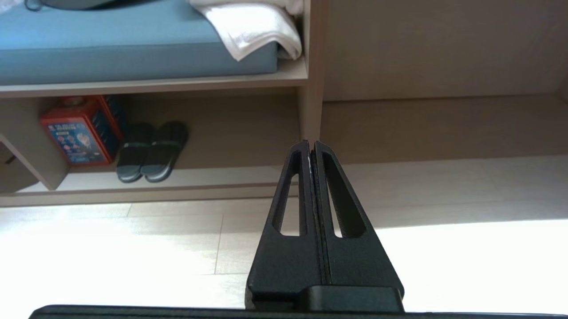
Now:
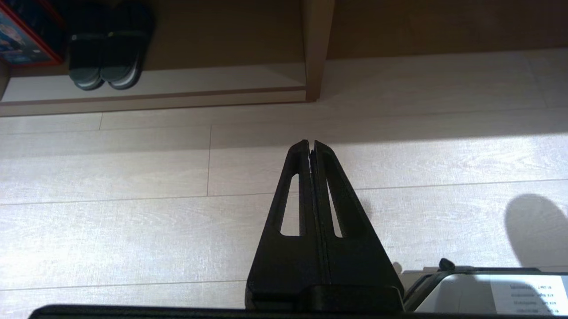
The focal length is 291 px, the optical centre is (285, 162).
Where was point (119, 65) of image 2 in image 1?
[157, 164]
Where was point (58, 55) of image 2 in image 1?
[110, 157]
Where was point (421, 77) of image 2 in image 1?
[397, 178]
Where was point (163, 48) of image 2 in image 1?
[192, 153]
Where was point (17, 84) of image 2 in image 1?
[72, 178]
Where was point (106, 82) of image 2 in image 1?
[144, 176]
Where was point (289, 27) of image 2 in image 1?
[290, 140]
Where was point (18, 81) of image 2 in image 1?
[73, 176]
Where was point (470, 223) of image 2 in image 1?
[459, 301]
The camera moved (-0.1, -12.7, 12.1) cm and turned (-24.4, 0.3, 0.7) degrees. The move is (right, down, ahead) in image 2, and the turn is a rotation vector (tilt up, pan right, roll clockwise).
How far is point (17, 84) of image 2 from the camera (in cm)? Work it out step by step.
Match in image 1: (72, 178)
Lens distortion: small
Without the rotation = (72, 178) rotated by (24.4, -0.3, -0.7) degrees = (54, 52)
Shift in x = 54 - 17 = 37 px
Pixels from centre = 54 - 285 = -231 px
Depth = (focal length · move right - pixels from centre · move ahead) / shift = (291 · (-0.1) - (-231) · 12.1) / 37 = (-29.1 - (-2795.1)) / 37 = 2766 / 37 = 74.8 cm
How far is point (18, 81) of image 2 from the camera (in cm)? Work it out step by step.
Match in image 1: (73, 176)
Lens distortion: small
Without the rotation = (73, 176) rotated by (24.4, -0.3, -0.7) degrees = (55, 49)
Shift in x = 55 - 18 = 37 px
Pixels from centre = 55 - 285 = -230 px
Depth = (focal length · move right - pixels from centre · move ahead) / shift = (291 · (-0.1) - (-230) · 12.1) / 37 = (-29.1 - (-2783)) / 37 = 2753.9 / 37 = 74.4 cm
